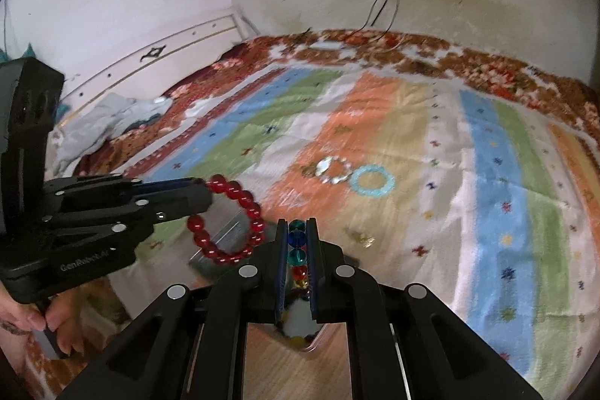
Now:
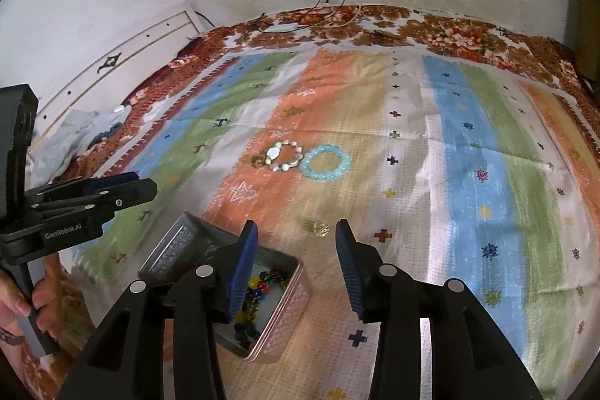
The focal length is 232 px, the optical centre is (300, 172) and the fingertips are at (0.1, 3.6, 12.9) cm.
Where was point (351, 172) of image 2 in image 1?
[395, 193]
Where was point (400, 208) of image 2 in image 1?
[435, 229]
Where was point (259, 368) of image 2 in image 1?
[298, 363]
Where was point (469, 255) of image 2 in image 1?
[491, 275]
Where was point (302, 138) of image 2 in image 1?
[350, 155]
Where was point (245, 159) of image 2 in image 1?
[295, 168]
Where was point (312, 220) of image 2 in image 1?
[358, 231]
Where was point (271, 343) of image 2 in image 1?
[313, 340]
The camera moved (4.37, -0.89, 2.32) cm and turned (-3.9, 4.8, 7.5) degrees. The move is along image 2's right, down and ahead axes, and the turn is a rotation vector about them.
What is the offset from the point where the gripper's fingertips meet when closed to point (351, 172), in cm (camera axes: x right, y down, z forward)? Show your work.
Match in image 1: (395, 193)
Lens distortion: too large to triangulate
Depth by eye ≈ 30.4 cm
Right of the camera ≈ 6.9 cm
Down from the camera ≈ 0.1 cm
From the fingertips = (right, down, depth) - fingertips = (6.9, 0.1, 30.4) - (0.1, 3.6, 12.9) = (6.8, -3.5, 17.5) cm
Between the fingers? no
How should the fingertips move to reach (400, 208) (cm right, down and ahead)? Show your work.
Match in image 1: (435, 229)
Lens distortion: too large to triangulate
Depth by eye ≈ 25.2 cm
Right of the camera ≈ 11.7 cm
Down from the camera ≈ 4.2 cm
From the fingertips = (right, down, depth) - fingertips = (11.7, 4.2, 25.2) - (0.1, 3.6, 12.9) = (11.6, 0.6, 12.3) cm
Between the fingers? no
